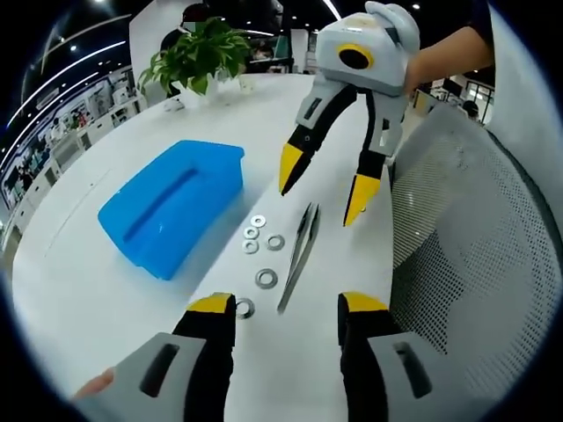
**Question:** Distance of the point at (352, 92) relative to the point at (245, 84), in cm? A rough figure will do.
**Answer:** Roughly 65 centimetres in a straight line.

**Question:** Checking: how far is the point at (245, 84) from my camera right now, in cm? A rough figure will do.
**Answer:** I'd say 60 centimetres.

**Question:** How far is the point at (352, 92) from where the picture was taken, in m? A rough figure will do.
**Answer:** I'd estimate 0.14 metres.

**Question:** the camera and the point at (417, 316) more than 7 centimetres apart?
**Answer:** Yep.

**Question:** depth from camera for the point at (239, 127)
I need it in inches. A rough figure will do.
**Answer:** It's 15 inches away.

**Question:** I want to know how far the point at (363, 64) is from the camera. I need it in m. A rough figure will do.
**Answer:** Roughly 0.09 metres.

